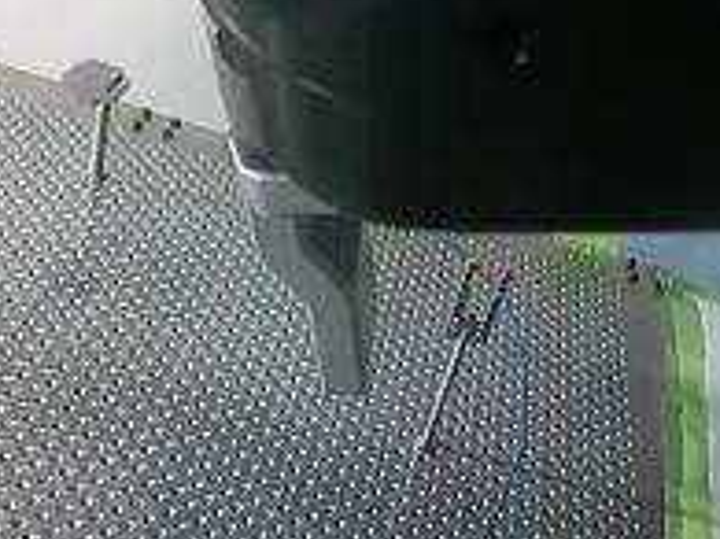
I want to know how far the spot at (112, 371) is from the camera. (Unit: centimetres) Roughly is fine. Estimated at 85 centimetres.
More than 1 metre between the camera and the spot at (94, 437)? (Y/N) N.
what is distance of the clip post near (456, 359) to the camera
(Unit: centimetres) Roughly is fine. Close to 82 centimetres.
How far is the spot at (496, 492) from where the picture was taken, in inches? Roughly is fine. Roughly 33 inches.
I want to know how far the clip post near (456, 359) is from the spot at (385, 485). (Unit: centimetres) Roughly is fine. Around 10 centimetres.
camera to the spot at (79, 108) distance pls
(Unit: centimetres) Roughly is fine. Estimated at 116 centimetres.
